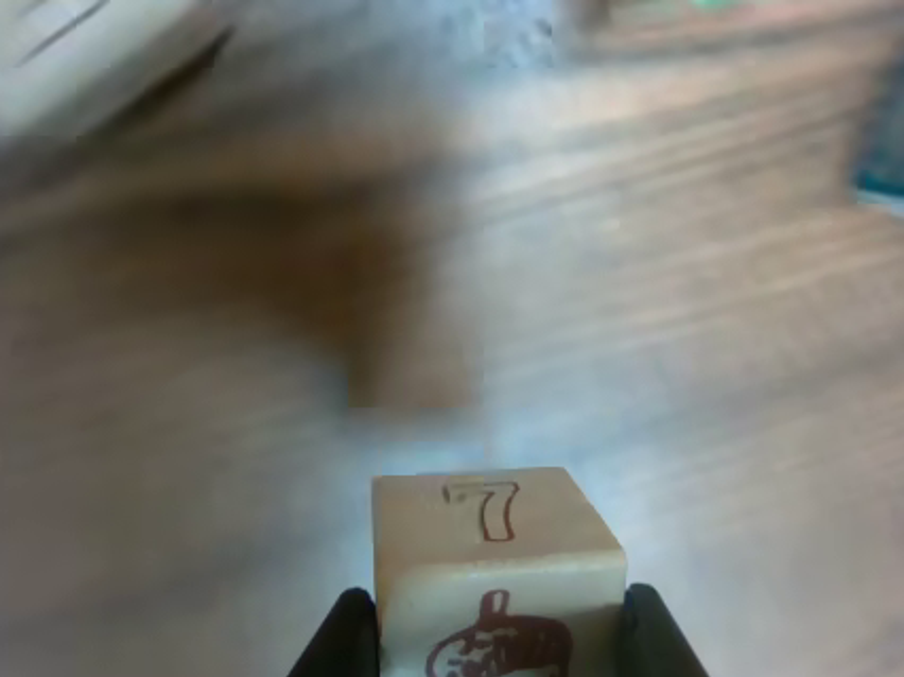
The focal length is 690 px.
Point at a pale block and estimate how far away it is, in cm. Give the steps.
Position in the image: (499, 559)
Edges: (381, 620), (619, 611)
Size in the image = √((619 - 381)² + (620 - 611)²) = 238 px
Real size ≈ 2.9 cm
Distance = focal length · real size / size in the image = 690 · 2.9 / 238 = 8.4 cm
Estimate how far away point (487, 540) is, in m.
0.09
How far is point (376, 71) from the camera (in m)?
0.12
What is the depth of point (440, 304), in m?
0.13
